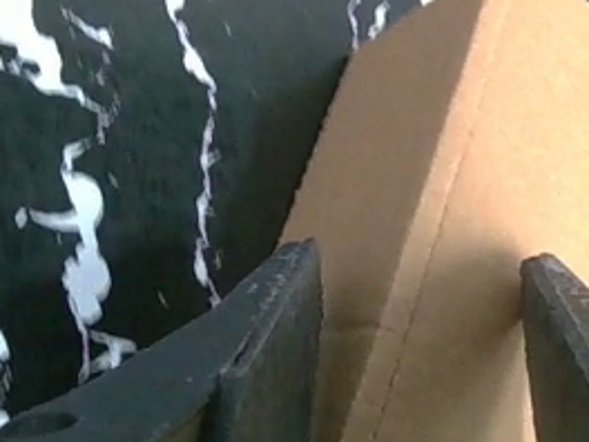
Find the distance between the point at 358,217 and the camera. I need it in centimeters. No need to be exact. 16
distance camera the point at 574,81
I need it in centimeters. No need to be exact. 16
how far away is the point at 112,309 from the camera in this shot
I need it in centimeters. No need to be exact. 18
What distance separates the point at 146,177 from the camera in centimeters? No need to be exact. 19
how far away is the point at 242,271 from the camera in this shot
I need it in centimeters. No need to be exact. 19
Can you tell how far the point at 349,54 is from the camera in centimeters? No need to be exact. 21
